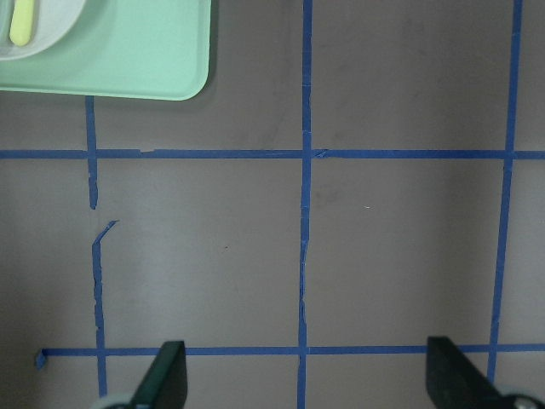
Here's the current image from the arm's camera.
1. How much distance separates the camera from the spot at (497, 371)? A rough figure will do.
19 inches
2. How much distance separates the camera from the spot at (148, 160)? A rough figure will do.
18 inches
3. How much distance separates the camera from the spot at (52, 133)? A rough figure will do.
17 inches
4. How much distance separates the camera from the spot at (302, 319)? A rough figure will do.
19 inches
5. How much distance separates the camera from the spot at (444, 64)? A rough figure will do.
18 inches
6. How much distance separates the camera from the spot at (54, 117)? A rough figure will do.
17 inches
